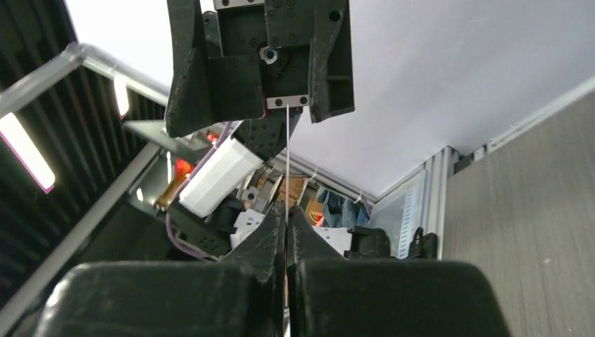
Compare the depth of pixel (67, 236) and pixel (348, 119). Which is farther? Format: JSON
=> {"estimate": "pixel (67, 236)"}
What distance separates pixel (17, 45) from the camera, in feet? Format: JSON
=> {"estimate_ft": 7.3}
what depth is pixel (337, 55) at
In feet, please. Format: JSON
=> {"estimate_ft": 0.7}
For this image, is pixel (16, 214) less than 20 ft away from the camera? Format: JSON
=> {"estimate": true}
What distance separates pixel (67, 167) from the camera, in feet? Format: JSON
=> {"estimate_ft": 10.4}
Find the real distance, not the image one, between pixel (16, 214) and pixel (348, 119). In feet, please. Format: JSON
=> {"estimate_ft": 11.8}
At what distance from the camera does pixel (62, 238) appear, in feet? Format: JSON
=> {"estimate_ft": 12.0}
